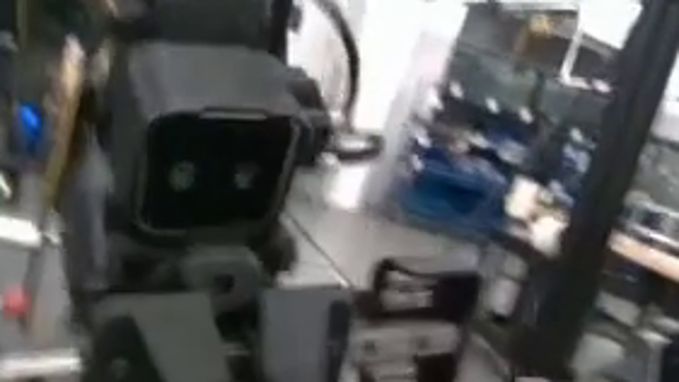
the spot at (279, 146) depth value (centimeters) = 24.1
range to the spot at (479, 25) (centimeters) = 545.6
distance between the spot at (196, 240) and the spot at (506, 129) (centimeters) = 538.1
